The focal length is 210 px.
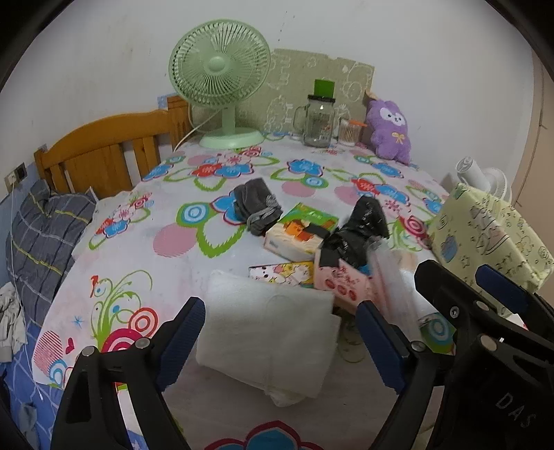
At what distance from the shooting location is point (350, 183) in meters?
0.365

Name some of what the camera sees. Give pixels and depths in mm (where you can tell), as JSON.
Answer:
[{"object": "pink pack", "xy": [341, 280], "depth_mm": 153}, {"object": "glass jar", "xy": [319, 118]}, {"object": "purple plush", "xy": [390, 132], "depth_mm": 486}, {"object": "white folded cloth", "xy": [270, 332], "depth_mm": 117}, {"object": "wooden bed headboard", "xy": [104, 152]}, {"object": "green fan", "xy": [222, 90], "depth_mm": 347}]

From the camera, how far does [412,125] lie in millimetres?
571

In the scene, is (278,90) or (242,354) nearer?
(242,354)

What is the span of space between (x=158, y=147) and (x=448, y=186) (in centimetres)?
119.8

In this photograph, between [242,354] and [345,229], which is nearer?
[242,354]

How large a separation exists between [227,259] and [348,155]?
437 mm

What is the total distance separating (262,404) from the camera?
0.114 m

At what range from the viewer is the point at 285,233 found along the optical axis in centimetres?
20.8

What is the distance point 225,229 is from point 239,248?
0.037 meters

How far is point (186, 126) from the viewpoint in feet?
1.804

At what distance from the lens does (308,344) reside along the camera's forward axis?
11.6 cm

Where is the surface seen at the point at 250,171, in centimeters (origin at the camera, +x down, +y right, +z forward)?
(-13.0, -5.3, 37.3)

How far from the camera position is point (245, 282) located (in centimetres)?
13.2

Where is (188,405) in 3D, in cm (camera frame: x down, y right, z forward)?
(11.3, -6.3, 10.6)

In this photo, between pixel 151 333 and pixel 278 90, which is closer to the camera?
pixel 151 333

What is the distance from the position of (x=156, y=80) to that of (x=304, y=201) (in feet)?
2.110

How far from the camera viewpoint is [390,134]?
0.487 metres
